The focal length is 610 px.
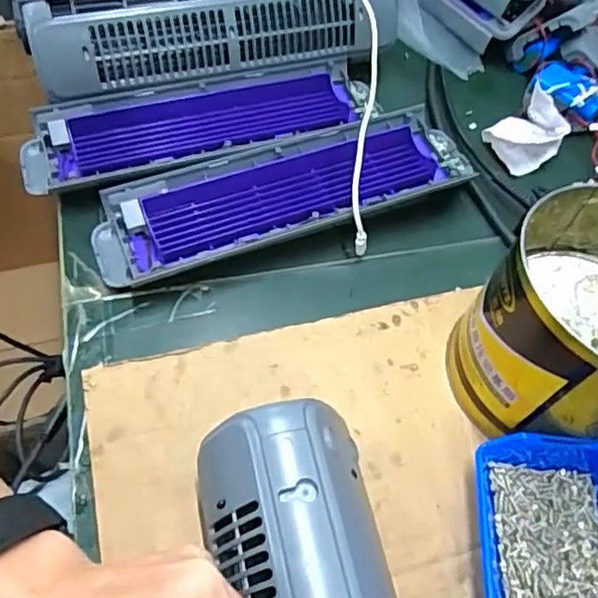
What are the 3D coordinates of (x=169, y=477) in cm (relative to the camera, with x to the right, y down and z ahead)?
(-7.4, 10.1, 35.2)

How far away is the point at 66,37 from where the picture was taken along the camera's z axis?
439 mm

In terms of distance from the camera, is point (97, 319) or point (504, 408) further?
point (97, 319)

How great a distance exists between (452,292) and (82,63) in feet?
1.074

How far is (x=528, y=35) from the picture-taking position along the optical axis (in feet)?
1.786

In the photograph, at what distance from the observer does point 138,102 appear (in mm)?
472

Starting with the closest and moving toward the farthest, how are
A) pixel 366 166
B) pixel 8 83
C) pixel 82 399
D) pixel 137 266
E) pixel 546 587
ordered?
pixel 546 587 → pixel 82 399 → pixel 137 266 → pixel 366 166 → pixel 8 83

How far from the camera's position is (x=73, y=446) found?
0.360m

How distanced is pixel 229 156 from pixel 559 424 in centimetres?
28.6

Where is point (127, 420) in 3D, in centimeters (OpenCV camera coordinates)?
(-10.3, 7.2, 36.8)

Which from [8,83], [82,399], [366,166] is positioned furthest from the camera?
[8,83]

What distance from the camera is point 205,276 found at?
0.427m

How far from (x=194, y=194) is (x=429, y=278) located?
18.1 centimetres

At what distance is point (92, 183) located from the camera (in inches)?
17.04

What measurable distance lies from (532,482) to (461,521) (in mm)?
48

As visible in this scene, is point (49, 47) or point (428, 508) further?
point (49, 47)

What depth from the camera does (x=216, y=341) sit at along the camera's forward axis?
399 millimetres

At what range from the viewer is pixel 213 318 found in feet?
1.352

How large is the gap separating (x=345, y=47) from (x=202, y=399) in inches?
12.81

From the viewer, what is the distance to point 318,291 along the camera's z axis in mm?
429

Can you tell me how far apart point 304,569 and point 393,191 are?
0.288m

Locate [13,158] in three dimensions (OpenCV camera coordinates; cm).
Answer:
(-44.2, -22.0, 92.5)

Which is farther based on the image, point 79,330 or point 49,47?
point 49,47
